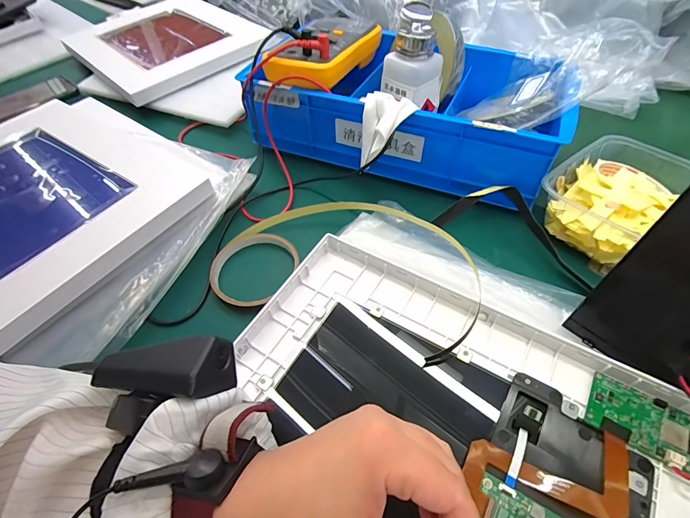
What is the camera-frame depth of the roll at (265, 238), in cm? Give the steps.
Opposite edges: (232, 239), (479, 314)
Actual size across the view ~ 24.7 cm
Size in pixels = sqrt((479 - 232)**2 + (314 - 239)**2) = 258 px
Focal length ~ 370 px
Depth = focal length * actual size / size in pixels = 370 * 24.7 / 258 = 35.4 cm
